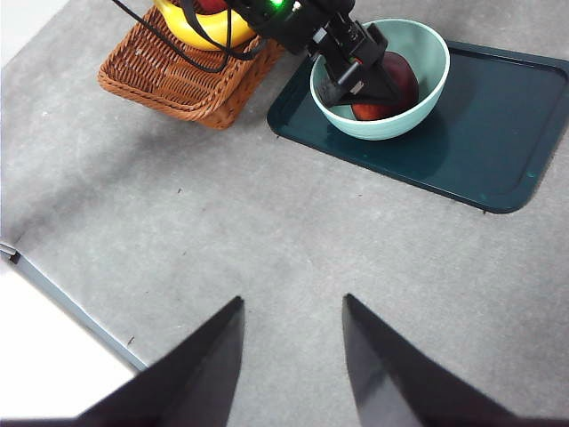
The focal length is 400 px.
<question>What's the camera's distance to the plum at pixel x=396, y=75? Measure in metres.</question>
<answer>The depth is 0.34 m.</answer>
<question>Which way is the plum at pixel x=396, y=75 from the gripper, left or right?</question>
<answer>Right for the plum at pixel x=396, y=75.</answer>
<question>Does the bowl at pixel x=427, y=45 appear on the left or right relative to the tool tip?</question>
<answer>Going by the photo, right.</answer>
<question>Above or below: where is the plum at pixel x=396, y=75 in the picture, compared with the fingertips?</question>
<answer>In the picture, the plum at pixel x=396, y=75 is above the fingertips.</answer>
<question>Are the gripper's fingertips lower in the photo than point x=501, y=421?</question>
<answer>No.</answer>
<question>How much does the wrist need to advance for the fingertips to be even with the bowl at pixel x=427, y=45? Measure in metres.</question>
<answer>0.28 m or so.</answer>
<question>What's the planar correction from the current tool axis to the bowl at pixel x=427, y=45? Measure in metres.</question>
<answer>Move the gripper 0.12 m right and 0.08 m up.</answer>
